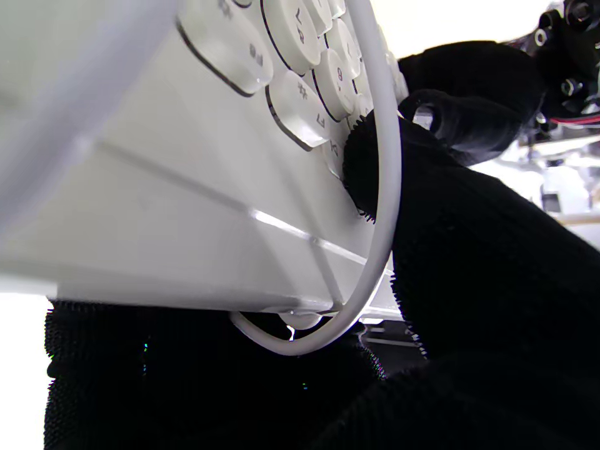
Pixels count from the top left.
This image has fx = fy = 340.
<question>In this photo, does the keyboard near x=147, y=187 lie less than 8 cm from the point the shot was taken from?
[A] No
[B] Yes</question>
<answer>[B] Yes</answer>
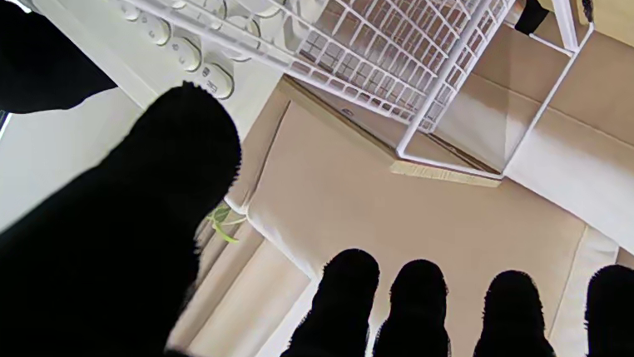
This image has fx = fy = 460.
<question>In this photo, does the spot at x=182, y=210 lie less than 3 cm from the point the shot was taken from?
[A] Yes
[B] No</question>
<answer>[B] No</answer>
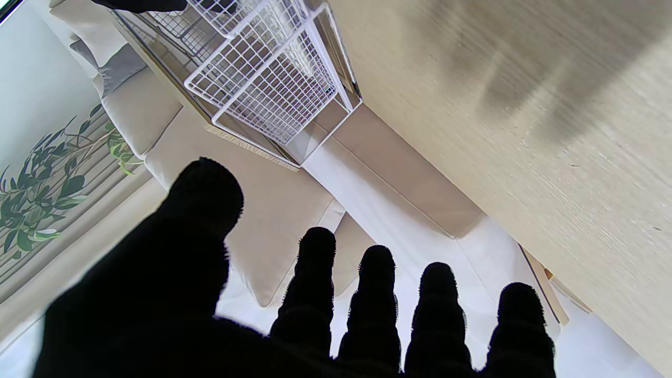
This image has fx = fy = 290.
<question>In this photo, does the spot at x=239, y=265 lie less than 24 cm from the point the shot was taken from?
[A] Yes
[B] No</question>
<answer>[B] No</answer>
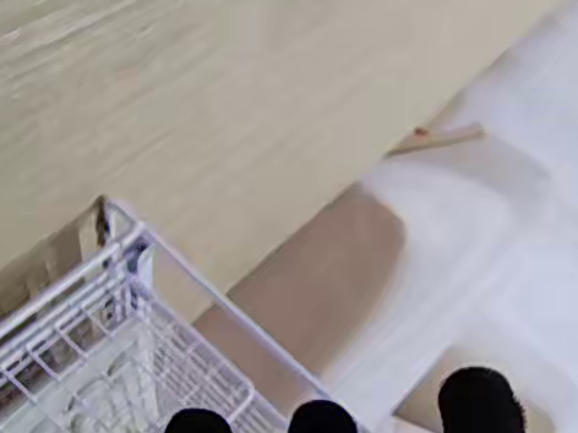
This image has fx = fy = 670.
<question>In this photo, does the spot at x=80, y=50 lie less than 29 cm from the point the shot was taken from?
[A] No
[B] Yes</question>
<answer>[B] Yes</answer>
